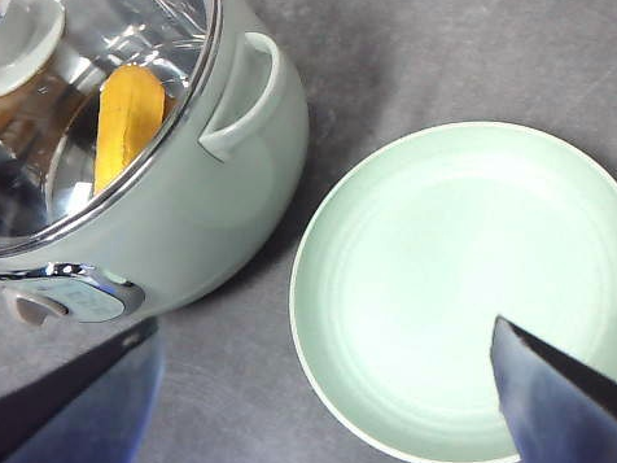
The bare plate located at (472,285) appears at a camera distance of 339 mm.
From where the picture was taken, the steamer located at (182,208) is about 326 mm away.
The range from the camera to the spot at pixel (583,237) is 318 mm.
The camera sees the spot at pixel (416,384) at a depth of 332 mm.
